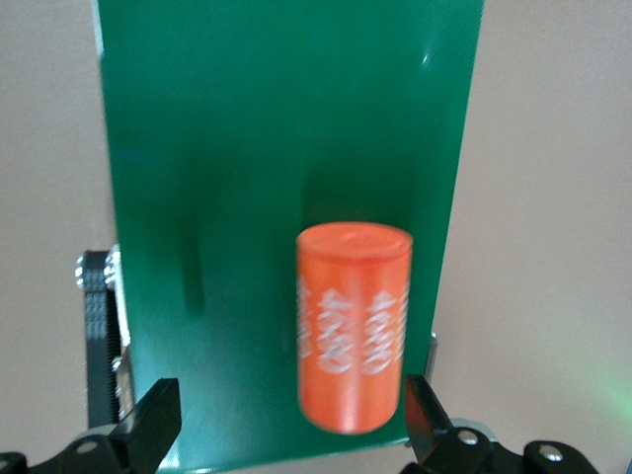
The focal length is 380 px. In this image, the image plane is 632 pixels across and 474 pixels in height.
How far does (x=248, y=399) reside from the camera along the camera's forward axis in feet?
0.63

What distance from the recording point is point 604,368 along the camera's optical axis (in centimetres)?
35.5

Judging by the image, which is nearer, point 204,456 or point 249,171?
point 249,171

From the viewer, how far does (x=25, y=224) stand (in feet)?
0.68

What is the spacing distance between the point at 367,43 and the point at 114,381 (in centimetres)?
19.7

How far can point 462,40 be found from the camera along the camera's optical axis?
0.521 feet

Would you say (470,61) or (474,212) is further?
(474,212)

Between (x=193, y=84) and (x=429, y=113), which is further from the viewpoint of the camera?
(x=429, y=113)

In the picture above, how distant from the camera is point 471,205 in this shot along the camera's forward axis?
0.884 feet

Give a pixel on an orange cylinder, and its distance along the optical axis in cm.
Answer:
(354, 326), 14.7 cm

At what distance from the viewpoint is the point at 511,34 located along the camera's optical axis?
0.782 ft

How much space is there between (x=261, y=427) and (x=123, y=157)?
0.15m

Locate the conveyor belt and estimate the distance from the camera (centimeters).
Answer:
(247, 147), 15.5 centimeters

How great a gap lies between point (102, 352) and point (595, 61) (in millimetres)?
352

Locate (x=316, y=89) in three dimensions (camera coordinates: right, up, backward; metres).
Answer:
(-0.001, 0.061, -0.153)

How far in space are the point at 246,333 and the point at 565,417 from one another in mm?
349

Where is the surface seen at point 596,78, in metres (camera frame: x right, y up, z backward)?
(0.191, 0.112, -0.261)

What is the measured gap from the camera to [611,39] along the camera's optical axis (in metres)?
0.26

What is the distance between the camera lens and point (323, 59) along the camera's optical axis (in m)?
0.15
